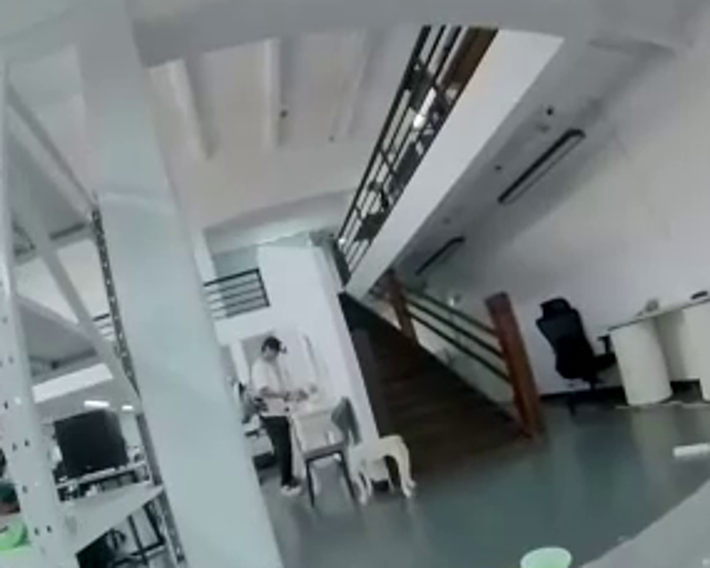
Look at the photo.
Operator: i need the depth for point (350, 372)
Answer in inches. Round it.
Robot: 114 inches.
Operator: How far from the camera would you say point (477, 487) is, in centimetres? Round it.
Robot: 225 centimetres.
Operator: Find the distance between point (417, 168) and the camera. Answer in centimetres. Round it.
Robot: 415 centimetres.
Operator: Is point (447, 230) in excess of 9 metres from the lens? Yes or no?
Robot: No.
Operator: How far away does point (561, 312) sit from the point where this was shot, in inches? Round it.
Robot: 157 inches.
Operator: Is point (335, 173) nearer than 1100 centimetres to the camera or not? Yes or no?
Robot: Yes.
